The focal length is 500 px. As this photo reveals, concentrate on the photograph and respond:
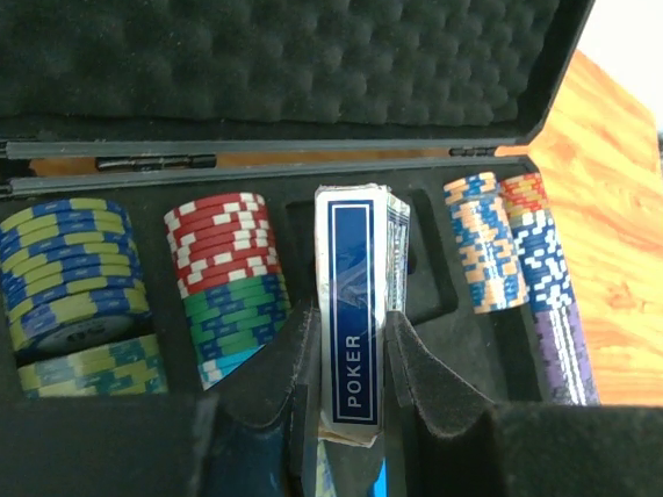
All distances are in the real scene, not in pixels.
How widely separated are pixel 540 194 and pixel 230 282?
214 millimetres

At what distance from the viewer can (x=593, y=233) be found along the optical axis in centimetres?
48.2

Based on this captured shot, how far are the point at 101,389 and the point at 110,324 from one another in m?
0.019

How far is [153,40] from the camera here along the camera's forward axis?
0.586ft

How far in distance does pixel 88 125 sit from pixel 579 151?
0.472m

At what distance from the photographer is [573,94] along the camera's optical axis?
51.4 cm

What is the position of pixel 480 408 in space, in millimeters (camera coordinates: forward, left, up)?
(75, -23, -24)

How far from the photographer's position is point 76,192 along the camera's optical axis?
16.6 cm

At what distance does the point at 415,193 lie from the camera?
266 millimetres

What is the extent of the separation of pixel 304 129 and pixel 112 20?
0.088m

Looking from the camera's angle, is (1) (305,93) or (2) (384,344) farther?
(1) (305,93)

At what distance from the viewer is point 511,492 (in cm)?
3.0

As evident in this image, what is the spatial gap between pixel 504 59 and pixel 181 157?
220 mm

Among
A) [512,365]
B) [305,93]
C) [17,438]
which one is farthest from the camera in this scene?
[512,365]

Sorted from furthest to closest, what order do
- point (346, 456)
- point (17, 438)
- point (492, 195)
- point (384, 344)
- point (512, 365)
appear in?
point (512, 365) → point (492, 195) → point (346, 456) → point (384, 344) → point (17, 438)

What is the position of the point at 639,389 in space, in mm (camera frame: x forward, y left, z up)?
(478, -307, -141)

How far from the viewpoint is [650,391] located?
49.3cm

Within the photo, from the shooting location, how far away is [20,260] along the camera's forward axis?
0.146 metres

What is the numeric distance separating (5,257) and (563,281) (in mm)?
281

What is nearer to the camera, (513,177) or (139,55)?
(139,55)

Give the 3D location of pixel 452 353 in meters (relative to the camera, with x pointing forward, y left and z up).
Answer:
(0.252, -0.062, -0.054)

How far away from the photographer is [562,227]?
0.449 metres

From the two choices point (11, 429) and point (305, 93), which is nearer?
point (11, 429)
